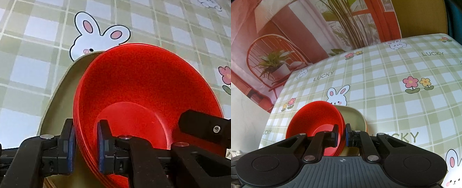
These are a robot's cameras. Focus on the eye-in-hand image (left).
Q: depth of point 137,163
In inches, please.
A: 3.4
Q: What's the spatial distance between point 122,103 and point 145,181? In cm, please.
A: 13.8
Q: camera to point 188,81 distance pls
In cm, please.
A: 20.7
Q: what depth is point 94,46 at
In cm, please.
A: 27.5
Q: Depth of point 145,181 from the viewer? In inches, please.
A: 2.9
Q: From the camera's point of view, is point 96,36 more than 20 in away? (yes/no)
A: No.
